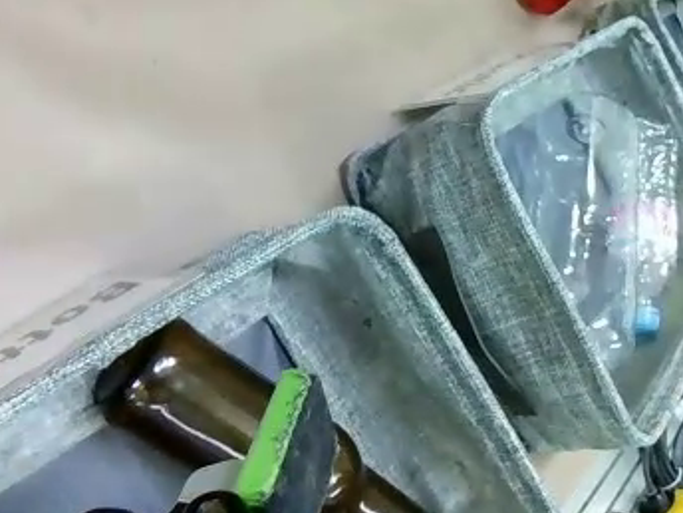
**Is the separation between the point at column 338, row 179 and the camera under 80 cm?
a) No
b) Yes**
b)

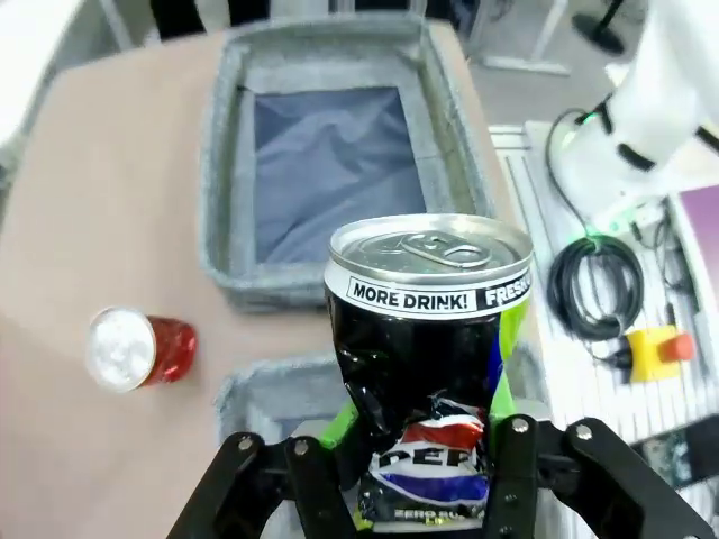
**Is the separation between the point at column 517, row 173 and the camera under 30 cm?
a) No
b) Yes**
a)

